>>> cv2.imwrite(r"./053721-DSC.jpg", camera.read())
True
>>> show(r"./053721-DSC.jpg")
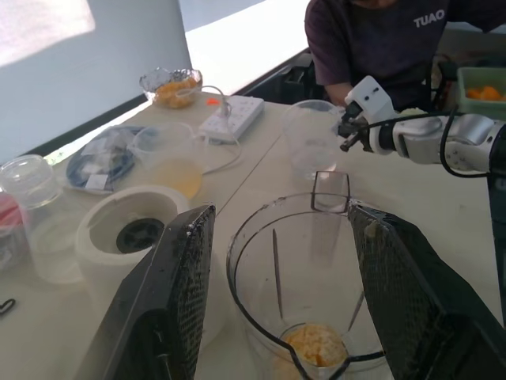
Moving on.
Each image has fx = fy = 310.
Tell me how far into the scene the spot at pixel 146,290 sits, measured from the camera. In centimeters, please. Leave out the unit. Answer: 6.1
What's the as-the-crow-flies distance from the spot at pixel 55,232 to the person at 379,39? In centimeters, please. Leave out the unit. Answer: 90.1
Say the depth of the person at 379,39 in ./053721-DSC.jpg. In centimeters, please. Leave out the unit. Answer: 86.0
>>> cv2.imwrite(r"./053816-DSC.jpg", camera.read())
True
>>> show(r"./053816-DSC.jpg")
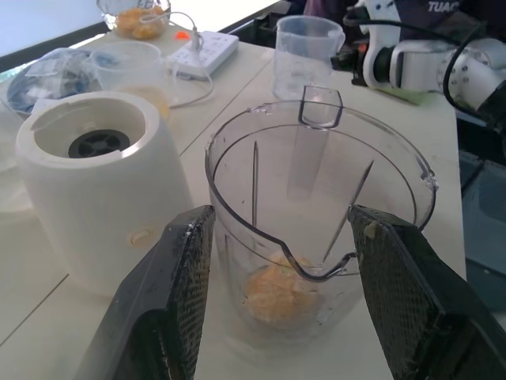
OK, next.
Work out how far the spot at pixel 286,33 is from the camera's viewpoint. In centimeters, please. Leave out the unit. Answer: 48.9
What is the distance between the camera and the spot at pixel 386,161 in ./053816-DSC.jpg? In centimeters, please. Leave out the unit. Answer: 20.5
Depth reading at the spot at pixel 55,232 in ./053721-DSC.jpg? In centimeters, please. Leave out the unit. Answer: 38.5
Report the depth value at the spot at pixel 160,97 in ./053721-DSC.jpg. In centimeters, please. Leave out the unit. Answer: 77.6
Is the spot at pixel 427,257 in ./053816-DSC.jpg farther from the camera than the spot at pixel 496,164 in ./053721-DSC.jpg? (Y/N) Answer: N.
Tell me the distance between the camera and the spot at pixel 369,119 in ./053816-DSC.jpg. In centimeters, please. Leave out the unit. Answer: 21.3
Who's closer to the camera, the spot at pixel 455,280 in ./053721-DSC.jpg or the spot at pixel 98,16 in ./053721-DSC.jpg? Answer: spot at pixel 455,280 in ./053721-DSC.jpg
